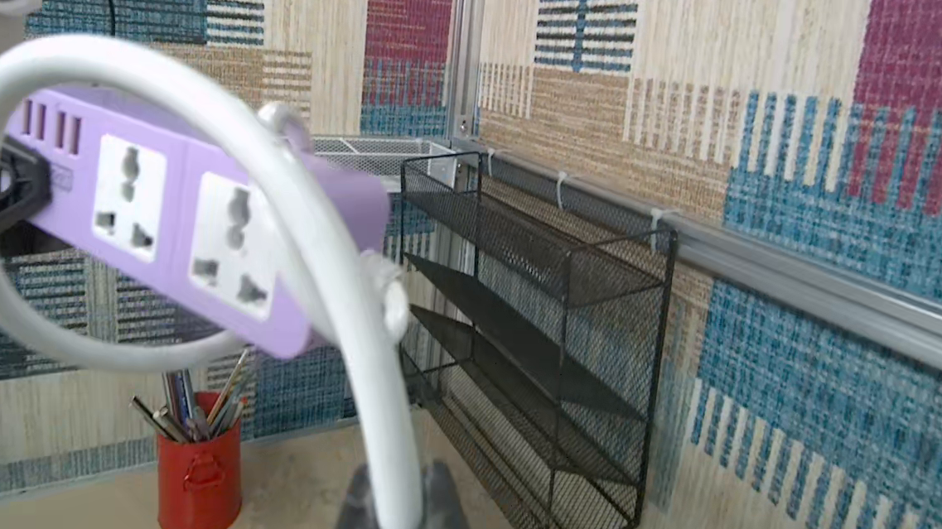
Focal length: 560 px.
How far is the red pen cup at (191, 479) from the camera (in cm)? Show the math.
Physical size: about 8.7 cm
Edge pixels: (158, 479), (240, 479)
Size in pixels = 240 - 158 = 82 px
Depth = focal length * physical size / size in pixels = 560 * 8.7 / 82 = 59.4 cm
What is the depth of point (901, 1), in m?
0.364
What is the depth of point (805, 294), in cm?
39.9
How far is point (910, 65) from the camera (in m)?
0.363
